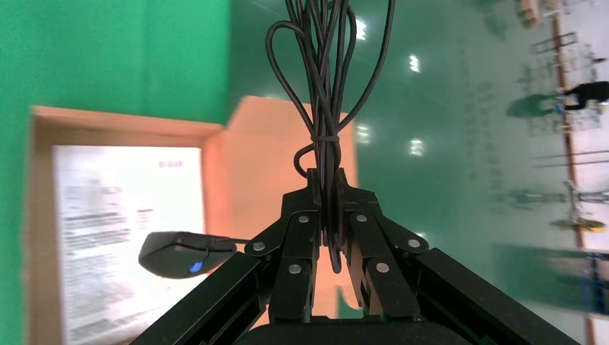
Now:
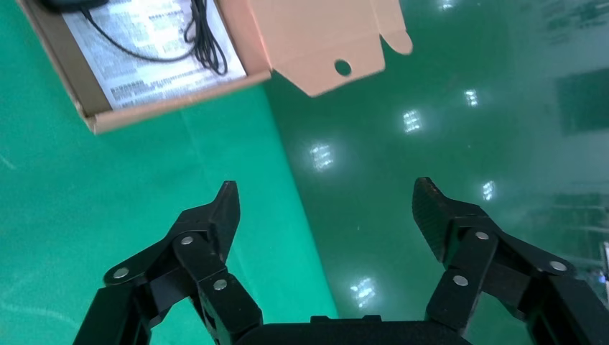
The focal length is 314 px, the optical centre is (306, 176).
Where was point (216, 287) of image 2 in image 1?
on the gripper
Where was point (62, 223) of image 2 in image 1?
out of view
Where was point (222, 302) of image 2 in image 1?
on the gripper
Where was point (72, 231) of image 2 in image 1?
out of view
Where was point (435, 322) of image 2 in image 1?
on the gripper
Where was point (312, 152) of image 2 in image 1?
hidden
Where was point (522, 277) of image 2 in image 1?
on the gripper
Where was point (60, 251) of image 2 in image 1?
out of view
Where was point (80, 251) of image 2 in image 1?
out of view
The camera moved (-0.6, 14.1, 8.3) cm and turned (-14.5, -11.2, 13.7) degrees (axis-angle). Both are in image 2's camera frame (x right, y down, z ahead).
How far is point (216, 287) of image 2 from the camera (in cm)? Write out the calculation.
Same point in image 1: it moves with the camera, so can't triangulate
Estimated depth ≈ 8.4 cm
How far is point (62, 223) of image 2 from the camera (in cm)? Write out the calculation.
Same point in image 1: out of view, so can't triangulate
Estimated depth ≈ 24.9 cm
